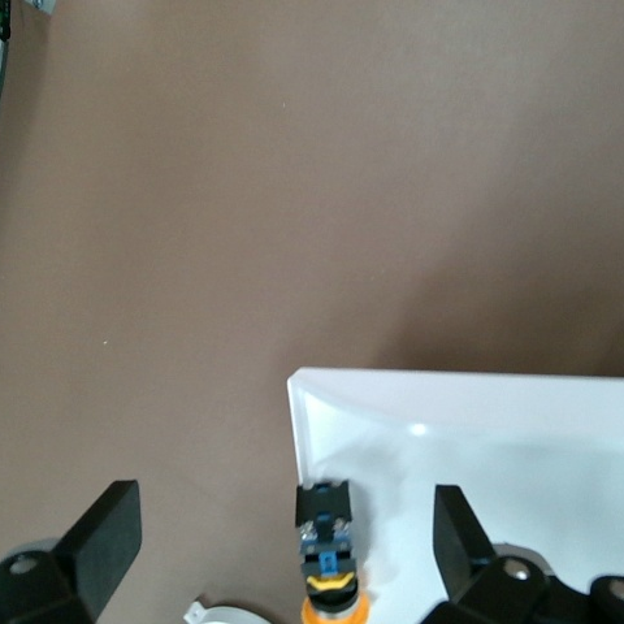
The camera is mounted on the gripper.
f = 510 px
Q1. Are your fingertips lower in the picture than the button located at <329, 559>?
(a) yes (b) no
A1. (b)

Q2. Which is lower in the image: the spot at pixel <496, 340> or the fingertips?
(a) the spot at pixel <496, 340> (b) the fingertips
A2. (b)

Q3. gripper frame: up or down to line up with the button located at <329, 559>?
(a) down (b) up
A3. (a)

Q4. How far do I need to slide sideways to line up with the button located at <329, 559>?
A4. Right by 1.4 centimetres.

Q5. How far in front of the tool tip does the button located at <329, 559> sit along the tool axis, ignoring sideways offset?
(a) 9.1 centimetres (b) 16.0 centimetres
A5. (a)

